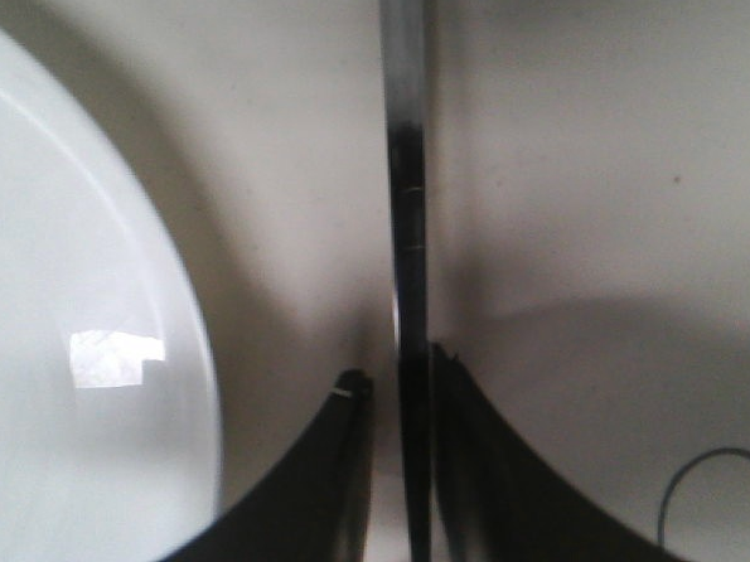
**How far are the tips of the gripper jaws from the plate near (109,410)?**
~0.06 meters.

